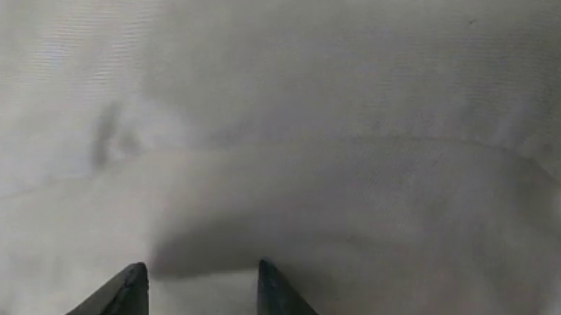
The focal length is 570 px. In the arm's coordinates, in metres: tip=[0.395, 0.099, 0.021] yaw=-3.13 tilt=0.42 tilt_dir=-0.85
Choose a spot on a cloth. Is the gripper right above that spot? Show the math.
Cloth: pixel (382, 80)
Where the gripper would land: (202, 273)
Offset right in the picture ≈ 0.039 m
Offset up in the picture ≈ 0.057 m
Picture right, in the arm's axes = (cos(yaw), sin(yaw)) = (cos(-3.13), sin(-3.13)) = (-1.000, -0.012)
Picture up, in the arm's axes = (-sin(yaw), cos(yaw)) = (0.012, -1.000)
Move = offset right · picture right + offset up · picture up = 0.039 · (-1.000, -0.012) + 0.057 · (0.012, -1.000) = (-0.038, -0.057) m
New position = tip + move = (0.395, 0.099) + (-0.038, -0.057) = (0.357, 0.042) m
Length of the move = √((-0.038)² + (-0.057)²) = 0.069 m
Lined up (within 0.02 m)? 0.069 ≥ 0.02, so no
